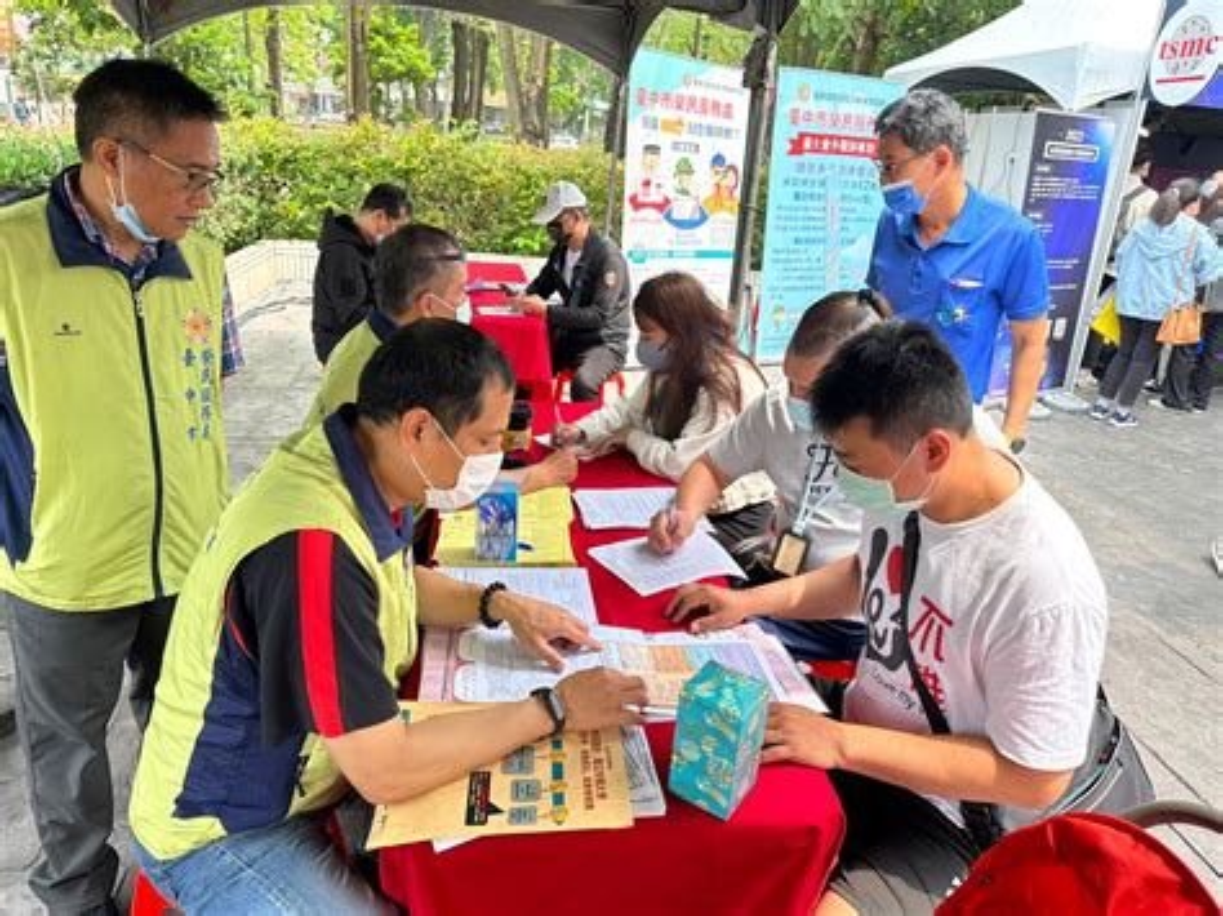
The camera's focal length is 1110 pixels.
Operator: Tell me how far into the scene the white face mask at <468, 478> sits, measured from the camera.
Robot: 139 cm.
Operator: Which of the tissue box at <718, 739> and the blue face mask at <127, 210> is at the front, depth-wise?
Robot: The tissue box.
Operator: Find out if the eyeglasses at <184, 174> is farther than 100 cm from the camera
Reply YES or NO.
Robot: YES.
